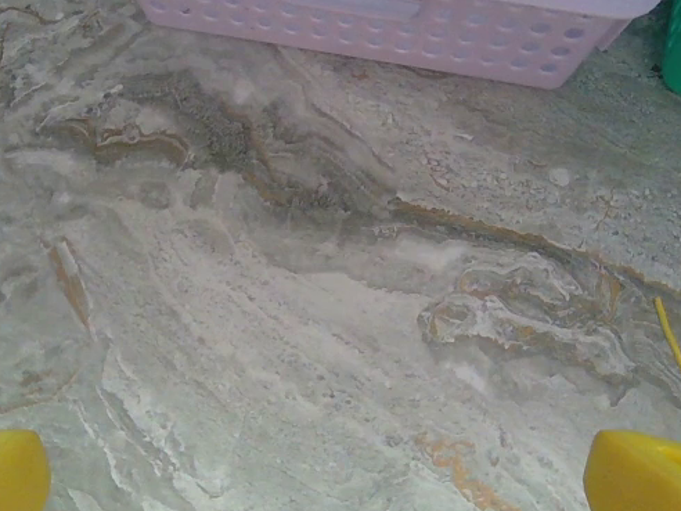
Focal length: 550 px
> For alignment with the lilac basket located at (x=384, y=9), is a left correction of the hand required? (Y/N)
N
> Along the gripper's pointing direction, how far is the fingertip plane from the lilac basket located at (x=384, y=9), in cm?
20.4cm
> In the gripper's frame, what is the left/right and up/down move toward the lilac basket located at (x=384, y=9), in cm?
right: 3.2cm and up: 6.8cm
